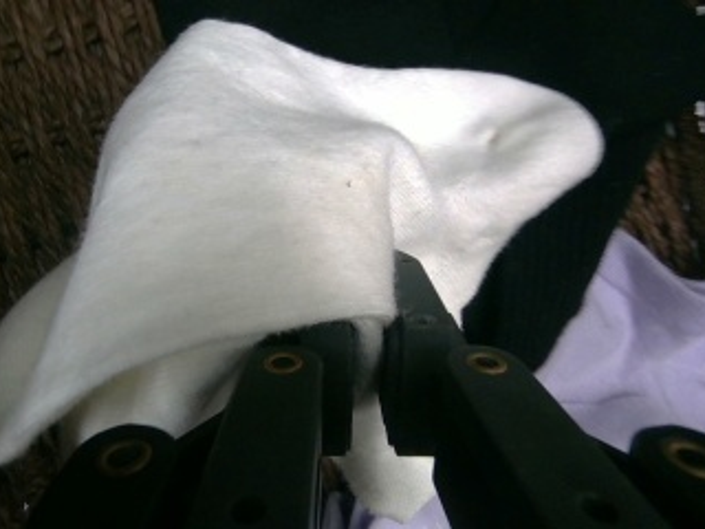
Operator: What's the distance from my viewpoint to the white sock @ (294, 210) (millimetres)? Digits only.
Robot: 88
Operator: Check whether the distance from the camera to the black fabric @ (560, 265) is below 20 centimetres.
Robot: Yes
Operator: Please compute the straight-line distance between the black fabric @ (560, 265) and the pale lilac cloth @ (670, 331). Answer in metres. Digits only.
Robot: 0.051
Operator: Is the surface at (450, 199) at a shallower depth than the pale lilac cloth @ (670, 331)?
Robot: Yes
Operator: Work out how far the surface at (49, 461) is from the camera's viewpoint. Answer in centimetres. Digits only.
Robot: 12.5
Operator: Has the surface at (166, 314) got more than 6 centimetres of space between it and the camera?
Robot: Yes
